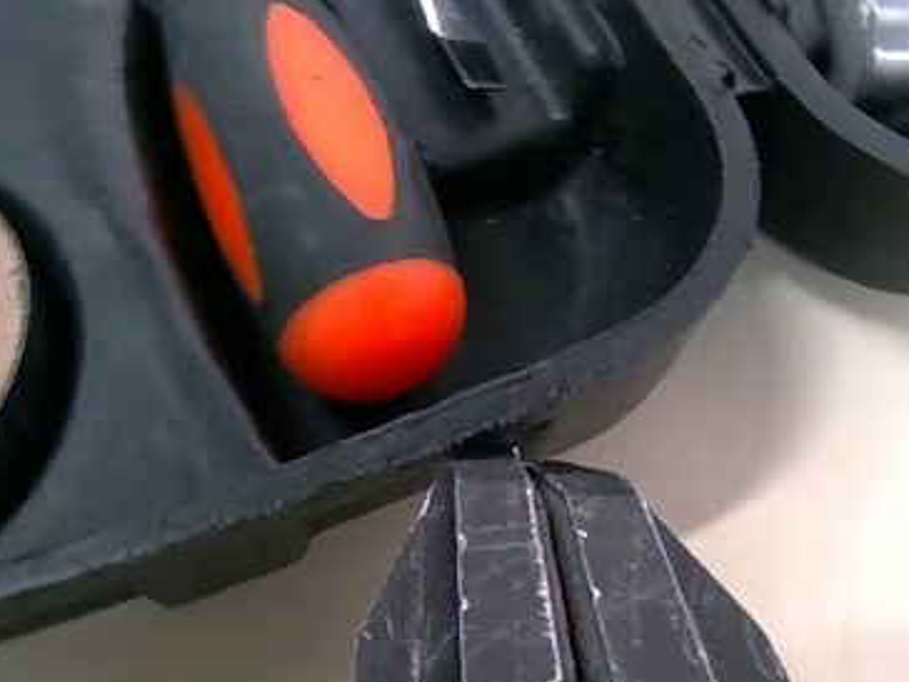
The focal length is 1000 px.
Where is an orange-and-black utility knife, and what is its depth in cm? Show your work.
Pixel: (308, 178)
Opposite edges: (190, 163), (365, 76)
Span in the image = sqrt((365 - 190)^2 + (163 - 76)^2) = 195 px
Actual span ≈ 2.3 cm
Distance from the camera = focal length * actual span / span in the image = 1000 * 2.3 / 195 = 11.8 cm
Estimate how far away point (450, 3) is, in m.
0.139
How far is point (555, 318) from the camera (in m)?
0.134
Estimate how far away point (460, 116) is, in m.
0.133
